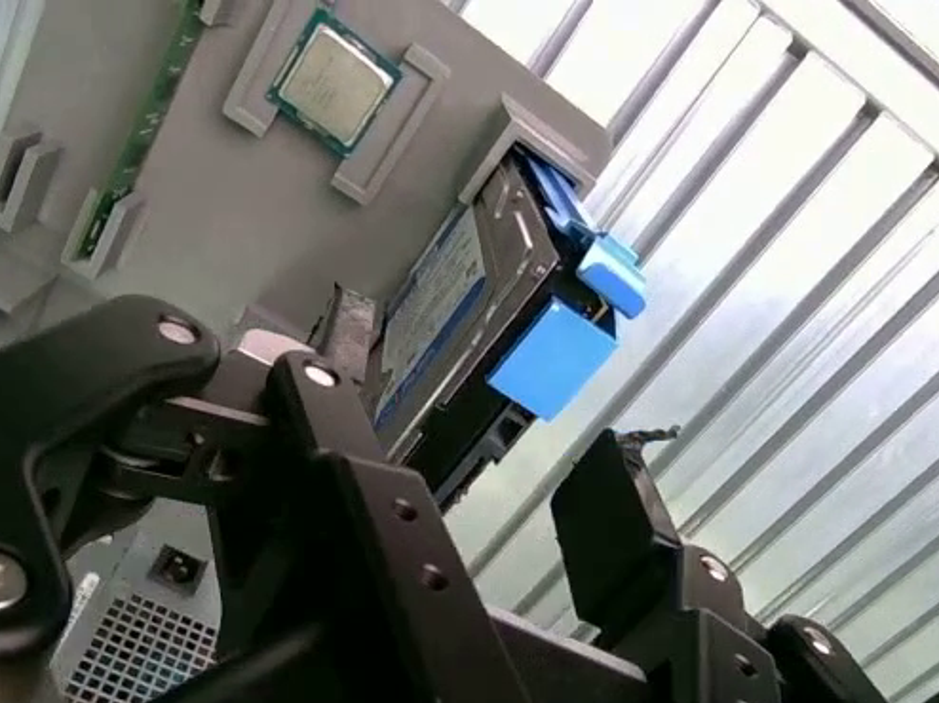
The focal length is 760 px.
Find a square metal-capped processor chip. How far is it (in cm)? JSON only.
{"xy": [331, 86], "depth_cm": 27.5}
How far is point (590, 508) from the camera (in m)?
0.146
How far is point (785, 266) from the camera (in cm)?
32.6
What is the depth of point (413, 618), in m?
0.073
